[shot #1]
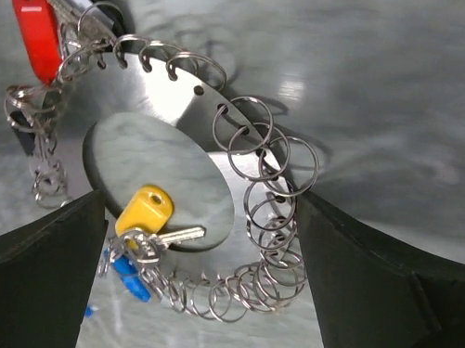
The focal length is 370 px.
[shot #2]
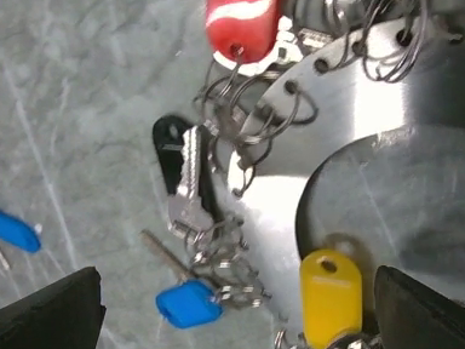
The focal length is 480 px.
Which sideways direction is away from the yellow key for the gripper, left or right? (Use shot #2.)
left
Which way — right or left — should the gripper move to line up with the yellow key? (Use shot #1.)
left
